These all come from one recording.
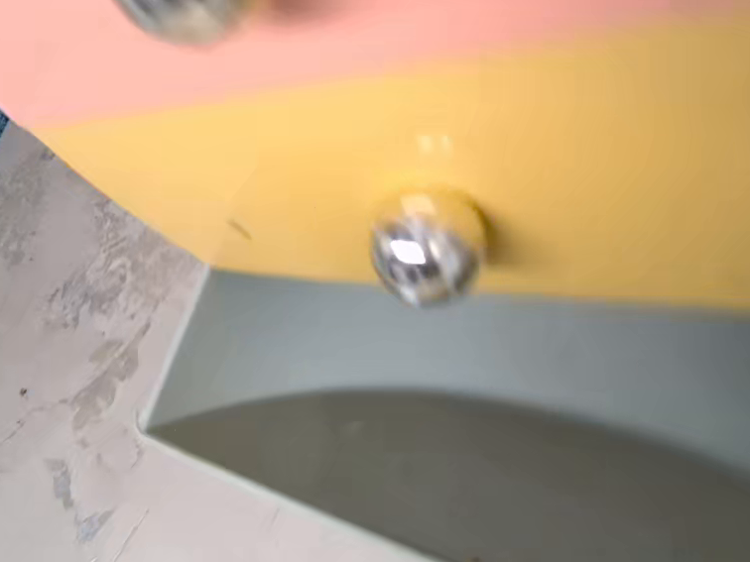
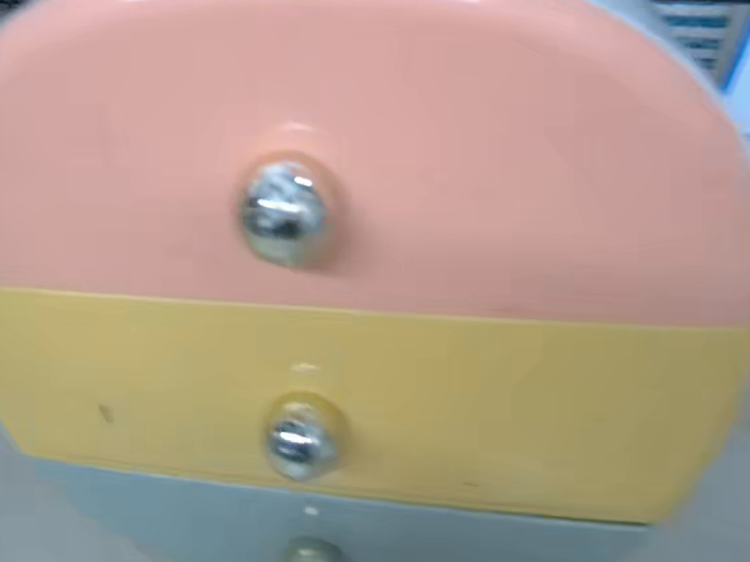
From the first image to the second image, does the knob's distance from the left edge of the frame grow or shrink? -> shrink
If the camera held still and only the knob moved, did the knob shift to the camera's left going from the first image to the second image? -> yes
